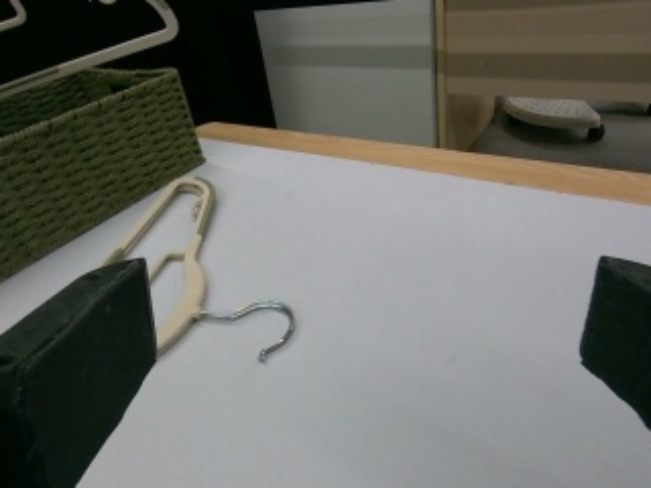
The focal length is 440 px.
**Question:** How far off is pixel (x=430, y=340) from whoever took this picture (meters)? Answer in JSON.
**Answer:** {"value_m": 0.290}

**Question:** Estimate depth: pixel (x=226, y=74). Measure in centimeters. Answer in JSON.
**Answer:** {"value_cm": 150.7}

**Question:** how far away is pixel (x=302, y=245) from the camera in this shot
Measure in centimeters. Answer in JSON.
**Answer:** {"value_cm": 40.3}

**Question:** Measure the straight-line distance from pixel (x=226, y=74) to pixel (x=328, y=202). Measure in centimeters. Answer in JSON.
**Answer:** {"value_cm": 123.0}

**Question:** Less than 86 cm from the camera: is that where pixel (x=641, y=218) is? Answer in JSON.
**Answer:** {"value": true}

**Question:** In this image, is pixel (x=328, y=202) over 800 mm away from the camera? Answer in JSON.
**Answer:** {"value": false}

